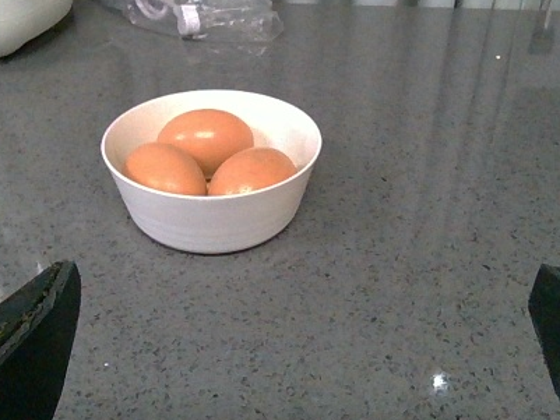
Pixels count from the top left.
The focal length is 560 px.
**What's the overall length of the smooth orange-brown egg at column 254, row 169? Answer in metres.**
Approximately 0.04 m

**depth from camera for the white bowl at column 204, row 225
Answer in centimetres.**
Approximately 27 cm

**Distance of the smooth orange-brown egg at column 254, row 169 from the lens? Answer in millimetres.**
Approximately 283 mm

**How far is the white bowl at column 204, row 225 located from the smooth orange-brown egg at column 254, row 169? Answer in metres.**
Approximately 0.04 m

